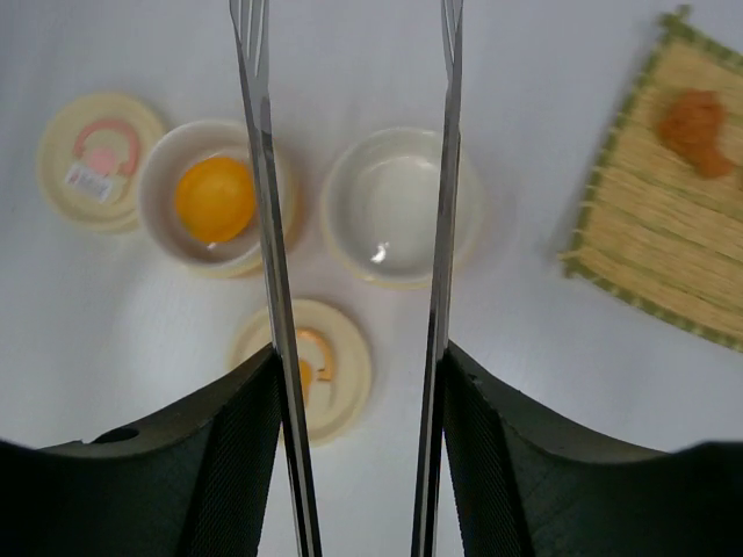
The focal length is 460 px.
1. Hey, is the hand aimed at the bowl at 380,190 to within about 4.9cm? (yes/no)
no
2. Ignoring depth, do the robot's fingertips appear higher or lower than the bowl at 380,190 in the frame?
lower
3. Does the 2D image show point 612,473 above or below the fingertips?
below
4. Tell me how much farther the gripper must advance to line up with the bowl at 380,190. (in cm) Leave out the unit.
20.4
